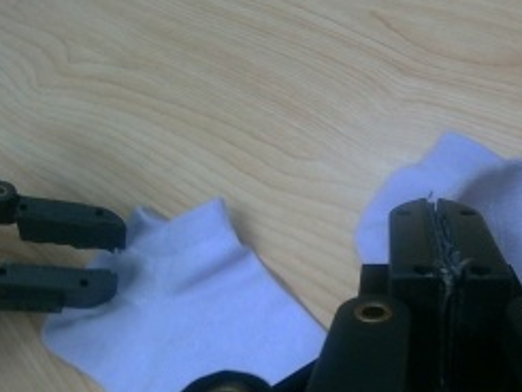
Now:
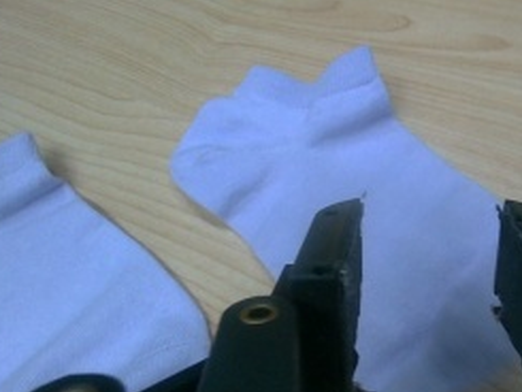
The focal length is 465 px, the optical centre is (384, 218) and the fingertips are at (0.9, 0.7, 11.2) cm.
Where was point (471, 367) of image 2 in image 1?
out of view
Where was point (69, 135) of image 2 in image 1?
[251, 194]
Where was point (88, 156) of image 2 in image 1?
[270, 220]
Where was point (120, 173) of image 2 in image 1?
[302, 243]
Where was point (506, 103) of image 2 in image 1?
out of view
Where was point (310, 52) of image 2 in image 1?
[503, 116]
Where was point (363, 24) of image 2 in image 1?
out of view
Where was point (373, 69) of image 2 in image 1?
out of view
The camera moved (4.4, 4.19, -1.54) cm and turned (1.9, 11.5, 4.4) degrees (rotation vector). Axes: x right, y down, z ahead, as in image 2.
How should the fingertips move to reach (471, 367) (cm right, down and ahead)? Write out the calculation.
In image 1: out of view, so can't triangulate
Depth by eye ≈ 15.0 cm
Right of the camera = (x - centre x) * depth / focal length = (471 - 384) * 15.0 / 465 = 2.8 cm
Down from the camera = (y - centre y) * depth / focal length = (367 - 218) * 15.0 / 465 = 4.8 cm
Offset = (right, down, depth) - fingertips = (2.8, 4.8, 15.0) - (0.9, 0.7, 11.2) = (1.9, 4.1, 3.8) cm
Between the fingers? no
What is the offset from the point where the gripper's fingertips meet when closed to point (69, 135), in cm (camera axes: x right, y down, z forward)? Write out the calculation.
In image 1: (251, 194)
Lens distortion: small
Without the rotation = (251, 194) rotated by (-1.9, -11.5, -4.4) degrees = (142, 223)
Disparity in y = 223 - 135 = 88 px
Pixels from centre = 223 - 218 = 5 px
Depth = (focal length * move down - pixels from centre * move ahead) / disparity = (465 * 4.19 - 5 * (-1.54)) / 88 = (1948.35 - (-7.7)) / 88 = 1956.05 / 88 = 22.2 cm
Right of the camera ≈ -15.2 cm
Down from the camera ≈ -4.1 cm
Offset = (right, down, depth) - fingertips = (-15.2, -4.1, 22.2) - (0.9, 0.7, 11.2) = (-16.1, -4.8, 11.0) cm
Between the fingers? no
